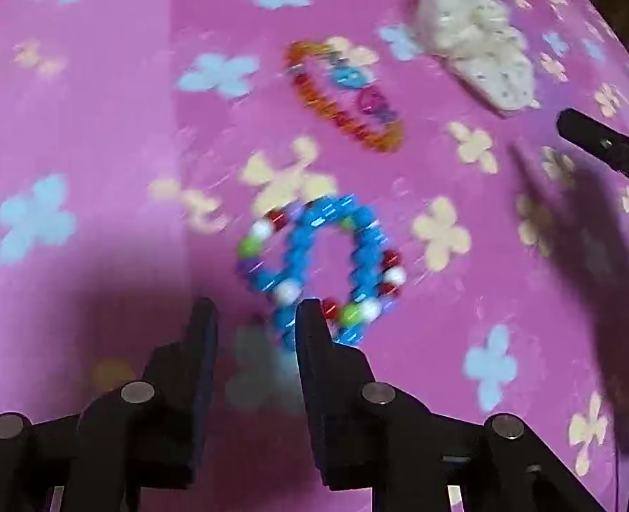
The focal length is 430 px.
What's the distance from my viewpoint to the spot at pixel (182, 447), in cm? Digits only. 6.4
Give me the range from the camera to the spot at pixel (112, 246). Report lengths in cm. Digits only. 16.1
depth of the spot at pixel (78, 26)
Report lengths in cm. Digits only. 19.1
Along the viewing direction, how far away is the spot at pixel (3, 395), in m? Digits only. 0.126
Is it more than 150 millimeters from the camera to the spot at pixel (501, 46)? yes
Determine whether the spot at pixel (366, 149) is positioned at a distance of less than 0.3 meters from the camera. yes
